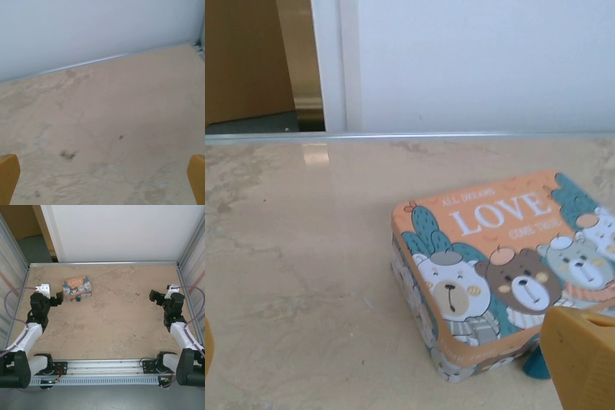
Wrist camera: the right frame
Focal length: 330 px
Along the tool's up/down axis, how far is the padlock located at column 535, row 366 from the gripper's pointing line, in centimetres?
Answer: Move 14.3 cm down.
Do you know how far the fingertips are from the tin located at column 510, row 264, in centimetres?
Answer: About 17.8 cm from the tin located at column 510, row 264.
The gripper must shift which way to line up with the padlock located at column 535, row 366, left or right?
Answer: Right, that's it.
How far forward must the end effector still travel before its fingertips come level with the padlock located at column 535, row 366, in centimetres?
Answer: About 9.8 cm along the axis.
